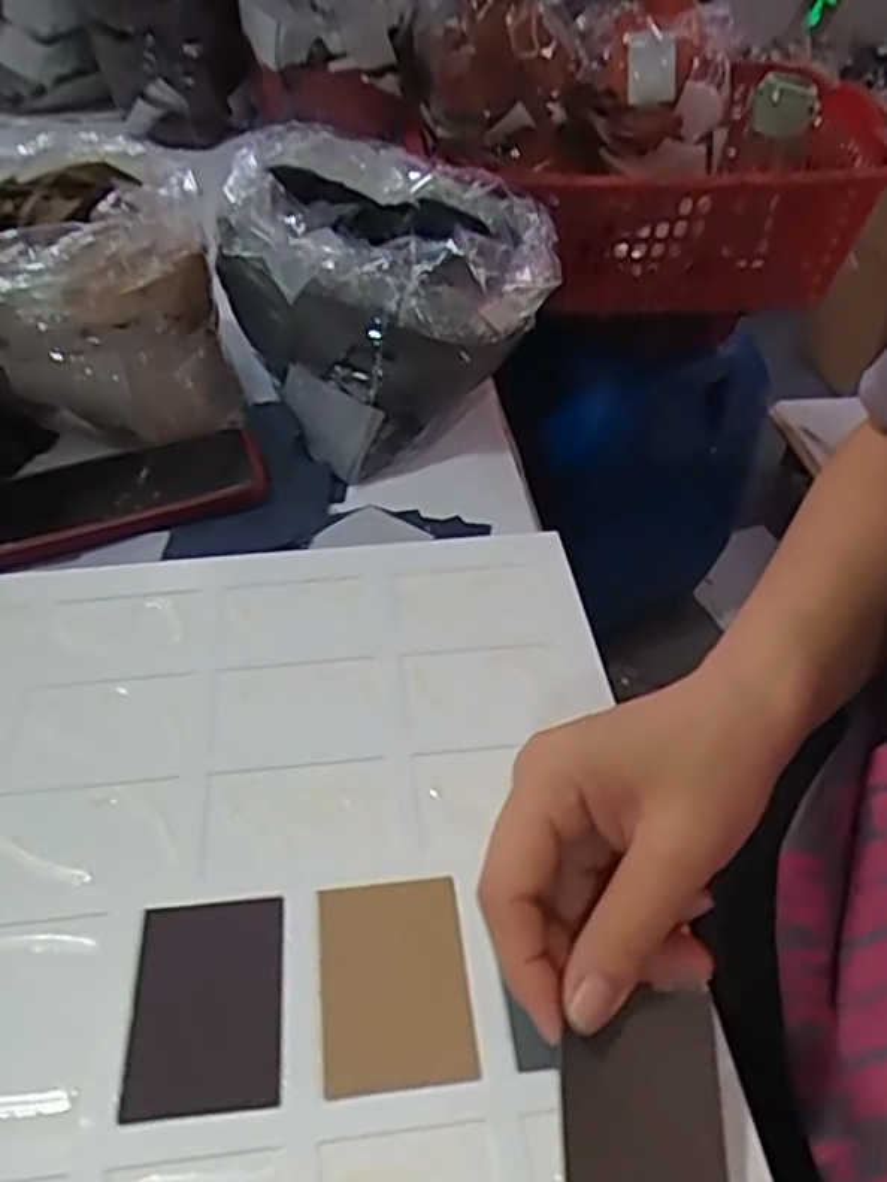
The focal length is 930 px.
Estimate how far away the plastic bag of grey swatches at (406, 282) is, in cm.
62.6
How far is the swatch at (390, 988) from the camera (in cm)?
30.8
